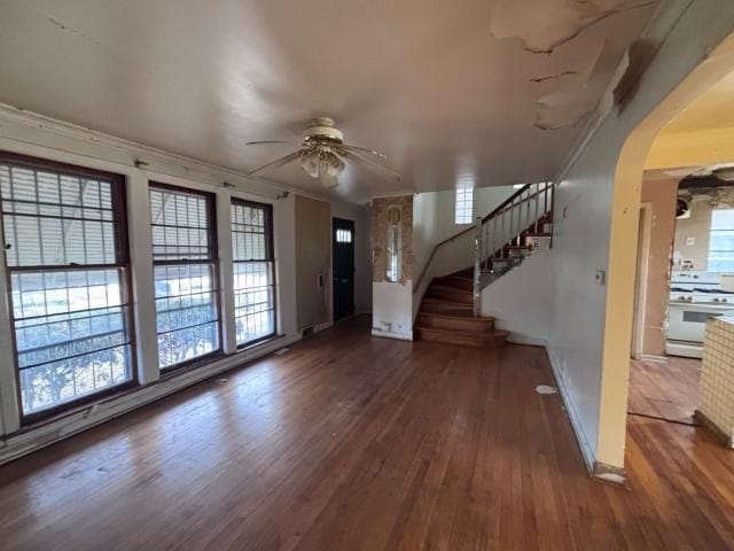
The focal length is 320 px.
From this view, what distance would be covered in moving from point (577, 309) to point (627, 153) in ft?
4.45

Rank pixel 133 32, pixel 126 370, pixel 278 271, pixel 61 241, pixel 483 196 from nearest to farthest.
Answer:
pixel 133 32 < pixel 61 241 < pixel 126 370 < pixel 278 271 < pixel 483 196

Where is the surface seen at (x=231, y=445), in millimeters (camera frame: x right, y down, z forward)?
(-990, 1240, 2336)

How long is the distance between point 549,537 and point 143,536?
200cm

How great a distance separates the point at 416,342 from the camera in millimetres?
4996

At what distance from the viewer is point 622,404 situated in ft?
6.23

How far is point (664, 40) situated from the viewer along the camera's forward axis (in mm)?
1256

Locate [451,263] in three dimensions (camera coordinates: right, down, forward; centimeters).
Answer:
(179, -26, 680)

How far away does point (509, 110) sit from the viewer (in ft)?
6.86

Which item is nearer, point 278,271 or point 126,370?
point 126,370

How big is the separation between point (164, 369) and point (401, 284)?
3.33m

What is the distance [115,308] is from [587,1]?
3633 millimetres

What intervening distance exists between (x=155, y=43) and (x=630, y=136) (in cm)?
227

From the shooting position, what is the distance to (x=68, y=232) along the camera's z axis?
2535 mm

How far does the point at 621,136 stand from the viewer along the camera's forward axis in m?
1.71

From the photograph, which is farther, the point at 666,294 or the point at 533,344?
the point at 533,344

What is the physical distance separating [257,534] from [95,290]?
2376 millimetres

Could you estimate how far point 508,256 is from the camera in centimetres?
518

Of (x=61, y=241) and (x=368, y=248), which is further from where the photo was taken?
(x=368, y=248)

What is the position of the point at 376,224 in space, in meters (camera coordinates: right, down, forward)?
(0.16, -0.84, 5.26)

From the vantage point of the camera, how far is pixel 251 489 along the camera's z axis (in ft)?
6.24

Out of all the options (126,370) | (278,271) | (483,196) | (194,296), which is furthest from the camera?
(483,196)

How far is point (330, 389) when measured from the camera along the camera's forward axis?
129 inches
